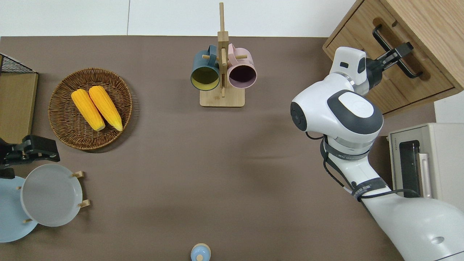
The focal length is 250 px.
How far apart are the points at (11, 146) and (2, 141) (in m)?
0.016
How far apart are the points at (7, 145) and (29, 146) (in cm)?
3.0
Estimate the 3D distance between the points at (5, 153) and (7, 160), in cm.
3.0
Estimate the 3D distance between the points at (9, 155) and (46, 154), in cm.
6.0
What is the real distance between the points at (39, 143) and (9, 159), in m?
0.051
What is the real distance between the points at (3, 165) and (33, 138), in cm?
6.3
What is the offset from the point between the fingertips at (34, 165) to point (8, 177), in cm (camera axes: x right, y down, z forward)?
-3.5, 2.1, -2.2
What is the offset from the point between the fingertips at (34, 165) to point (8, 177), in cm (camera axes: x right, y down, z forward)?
-3.5, 2.0, -2.2
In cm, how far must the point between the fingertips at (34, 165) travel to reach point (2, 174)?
5.1
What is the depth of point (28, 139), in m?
0.429
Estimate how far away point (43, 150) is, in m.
0.447
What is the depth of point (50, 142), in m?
0.471
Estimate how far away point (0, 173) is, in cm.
48.2
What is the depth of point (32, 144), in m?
0.429
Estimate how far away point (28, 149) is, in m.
0.425
